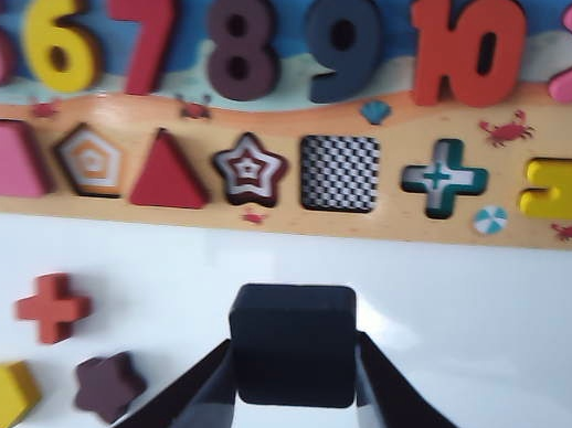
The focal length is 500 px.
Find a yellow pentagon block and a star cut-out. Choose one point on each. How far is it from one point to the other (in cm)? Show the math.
Yellow pentagon block: pixel (4, 391), depth ≈ 26.0 cm
Star cut-out: pixel (253, 170), depth ≈ 23.1 cm
Difference in the image plane ≈ 17.2 cm
Depth difference = 26.0 - 23.1 = 2.9 cm
Total distance = sqrt(difference in the image plane^2 + depth difference^2) = sqrt(17.2^2 + 2.9^2) = 17.4 cm
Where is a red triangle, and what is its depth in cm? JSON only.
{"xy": [167, 183], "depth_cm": 22.6}
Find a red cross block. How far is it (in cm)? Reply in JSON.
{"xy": [56, 308], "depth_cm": 25.1}
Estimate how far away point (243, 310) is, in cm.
11.6
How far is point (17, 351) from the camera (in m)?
0.270
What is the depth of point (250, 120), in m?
0.215
